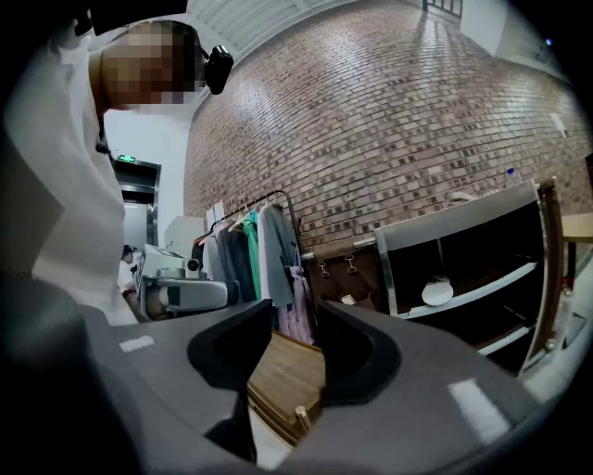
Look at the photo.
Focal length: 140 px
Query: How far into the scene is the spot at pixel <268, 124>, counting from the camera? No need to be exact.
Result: 140 cm.
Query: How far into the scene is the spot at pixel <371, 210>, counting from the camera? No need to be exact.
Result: 91 cm.
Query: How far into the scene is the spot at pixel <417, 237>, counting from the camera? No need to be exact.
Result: 37 cm.
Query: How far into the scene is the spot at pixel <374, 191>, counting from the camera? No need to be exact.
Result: 91 cm.
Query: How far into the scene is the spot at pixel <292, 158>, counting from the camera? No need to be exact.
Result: 123 cm.
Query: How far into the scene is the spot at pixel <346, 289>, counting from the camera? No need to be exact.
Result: 48 cm.
